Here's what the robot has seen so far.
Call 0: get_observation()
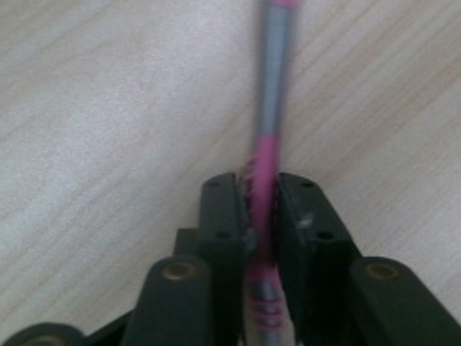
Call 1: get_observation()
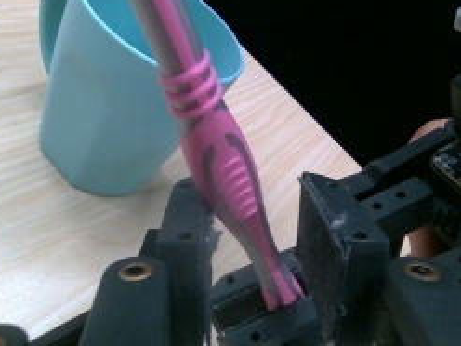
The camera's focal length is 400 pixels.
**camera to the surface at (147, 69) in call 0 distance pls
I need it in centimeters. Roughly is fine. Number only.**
11

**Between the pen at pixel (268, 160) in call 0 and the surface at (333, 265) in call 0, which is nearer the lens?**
surface at (333, 265) in call 0

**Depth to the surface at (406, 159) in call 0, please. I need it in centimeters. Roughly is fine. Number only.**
12

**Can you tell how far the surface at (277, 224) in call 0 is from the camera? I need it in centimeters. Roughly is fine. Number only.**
9

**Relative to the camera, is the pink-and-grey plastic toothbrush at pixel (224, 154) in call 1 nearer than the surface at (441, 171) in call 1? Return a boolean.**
True

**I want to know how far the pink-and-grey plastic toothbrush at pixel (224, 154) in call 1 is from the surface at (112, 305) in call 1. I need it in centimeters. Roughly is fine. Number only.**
3

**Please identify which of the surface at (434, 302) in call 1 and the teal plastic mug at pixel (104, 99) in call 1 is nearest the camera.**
surface at (434, 302) in call 1

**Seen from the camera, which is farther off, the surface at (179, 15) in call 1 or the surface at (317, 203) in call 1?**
surface at (317, 203) in call 1

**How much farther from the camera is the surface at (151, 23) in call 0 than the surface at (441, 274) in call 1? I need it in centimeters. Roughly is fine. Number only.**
4

